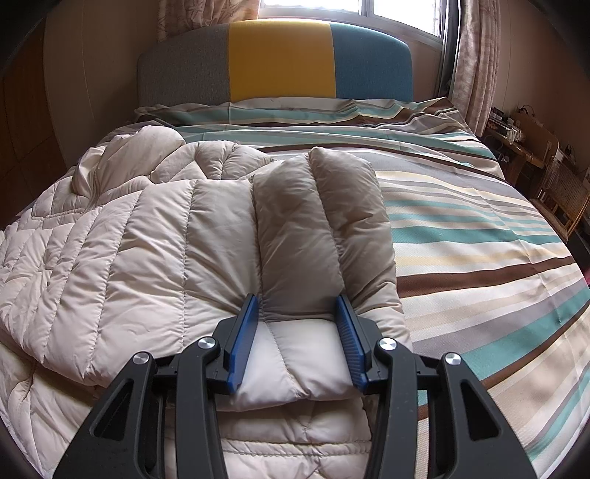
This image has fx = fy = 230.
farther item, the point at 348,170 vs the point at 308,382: the point at 348,170
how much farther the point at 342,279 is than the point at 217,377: 4.9 centimeters
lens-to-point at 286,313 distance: 11.1 centimeters
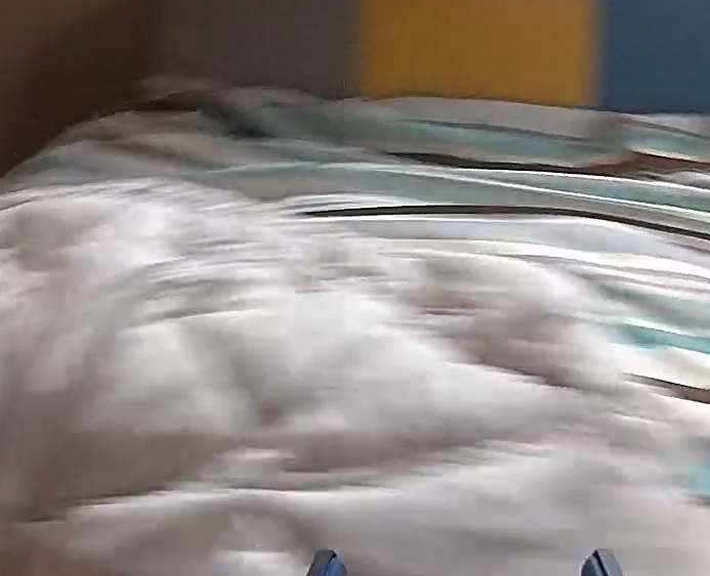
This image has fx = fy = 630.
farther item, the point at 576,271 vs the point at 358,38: the point at 358,38
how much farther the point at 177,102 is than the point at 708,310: 61.4 centimeters
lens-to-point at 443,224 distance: 46.6 centimeters
